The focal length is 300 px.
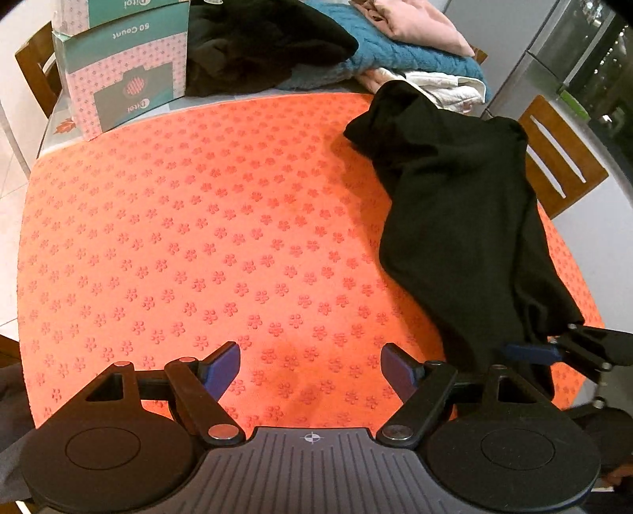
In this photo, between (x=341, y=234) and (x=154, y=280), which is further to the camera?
(x=341, y=234)

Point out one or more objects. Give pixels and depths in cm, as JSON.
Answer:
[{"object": "orange mat", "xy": [190, 245], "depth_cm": 23.9}, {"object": "stacked clothes", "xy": [396, 51], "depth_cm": 36.7}, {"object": "black garment", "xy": [467, 222], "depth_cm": 31.1}]

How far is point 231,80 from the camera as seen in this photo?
0.337m

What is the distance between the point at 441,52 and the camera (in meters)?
0.393

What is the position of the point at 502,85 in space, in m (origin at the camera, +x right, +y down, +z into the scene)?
(0.845, -0.835, 0.906)

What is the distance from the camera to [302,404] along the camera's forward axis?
201mm

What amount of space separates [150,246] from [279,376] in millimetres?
154

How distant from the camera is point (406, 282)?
0.860 feet

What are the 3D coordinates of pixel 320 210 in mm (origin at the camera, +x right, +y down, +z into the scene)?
(8, -63, 292)

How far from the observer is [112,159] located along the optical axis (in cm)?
26.1

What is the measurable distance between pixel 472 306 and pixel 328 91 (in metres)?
0.392

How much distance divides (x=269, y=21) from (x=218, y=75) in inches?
3.97

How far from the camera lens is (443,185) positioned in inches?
11.97

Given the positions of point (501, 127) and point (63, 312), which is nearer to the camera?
point (63, 312)

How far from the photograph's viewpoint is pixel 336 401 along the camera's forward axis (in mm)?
209

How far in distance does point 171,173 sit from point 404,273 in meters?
0.254

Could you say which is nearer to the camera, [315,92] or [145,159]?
[145,159]

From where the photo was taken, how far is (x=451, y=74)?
429 mm
